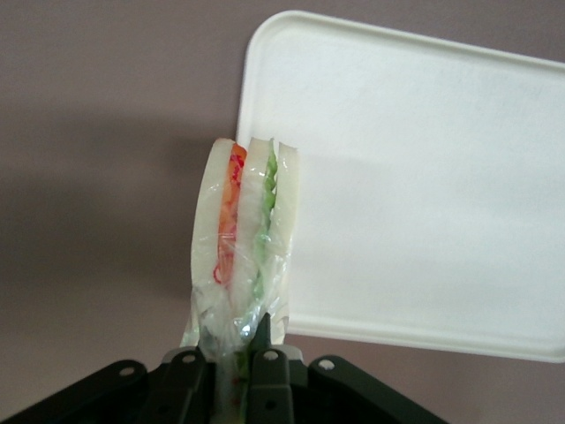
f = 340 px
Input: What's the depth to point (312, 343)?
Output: Approx. 34.6 cm
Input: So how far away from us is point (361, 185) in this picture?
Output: Approx. 29.4 cm
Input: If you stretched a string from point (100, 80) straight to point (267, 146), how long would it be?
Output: Approx. 18.8 cm
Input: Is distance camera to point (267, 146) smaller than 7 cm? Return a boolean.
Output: False
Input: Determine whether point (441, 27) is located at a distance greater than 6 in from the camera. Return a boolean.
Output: True
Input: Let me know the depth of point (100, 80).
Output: Approx. 26.2 cm
